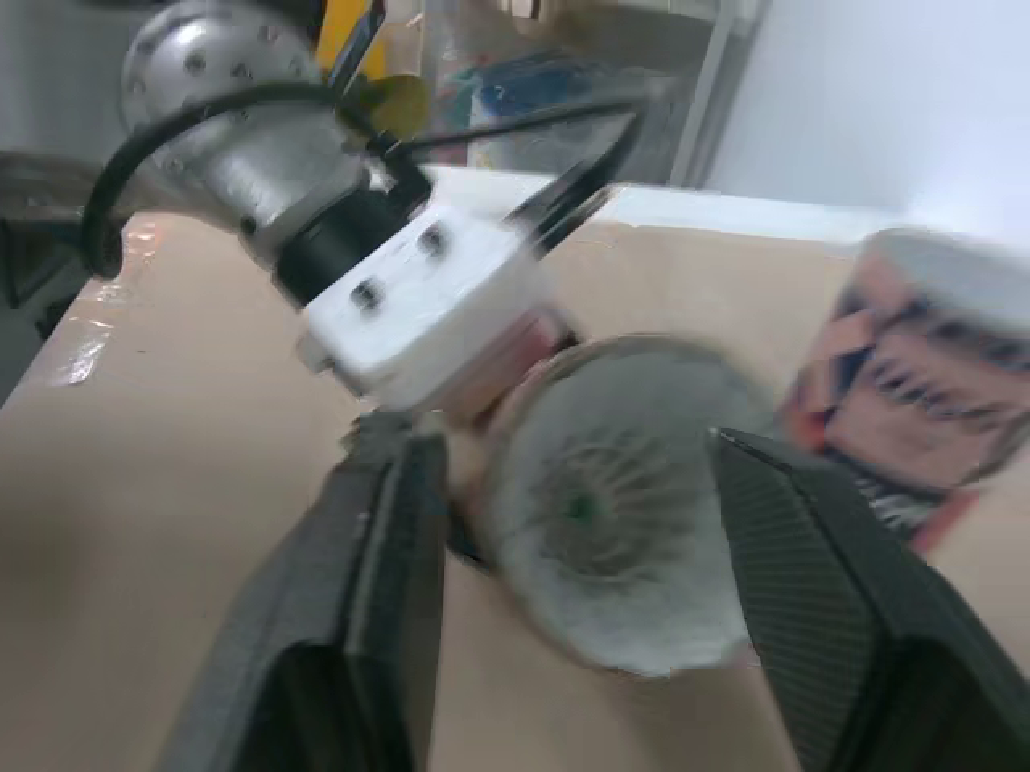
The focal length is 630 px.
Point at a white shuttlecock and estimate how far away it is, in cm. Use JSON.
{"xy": [646, 563], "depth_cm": 15.9}
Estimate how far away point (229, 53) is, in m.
0.178
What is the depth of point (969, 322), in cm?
16.8
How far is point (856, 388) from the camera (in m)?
0.197
